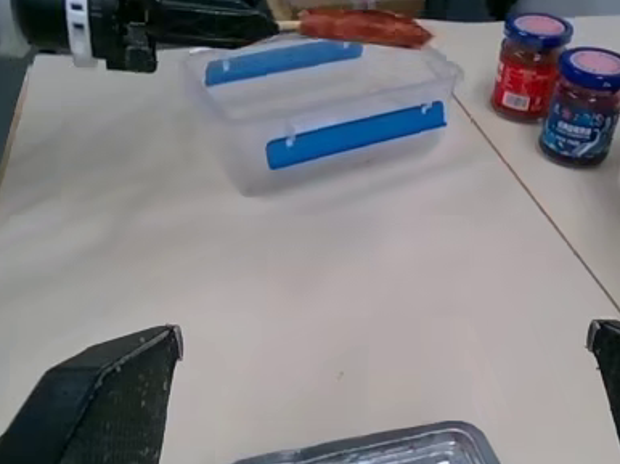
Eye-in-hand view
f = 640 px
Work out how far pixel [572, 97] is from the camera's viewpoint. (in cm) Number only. 48.7
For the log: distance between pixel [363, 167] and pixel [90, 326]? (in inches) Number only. 9.5
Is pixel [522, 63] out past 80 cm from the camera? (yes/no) no
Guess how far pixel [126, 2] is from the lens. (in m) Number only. 0.343
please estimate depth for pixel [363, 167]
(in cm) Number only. 51.0
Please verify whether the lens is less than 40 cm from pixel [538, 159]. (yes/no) no
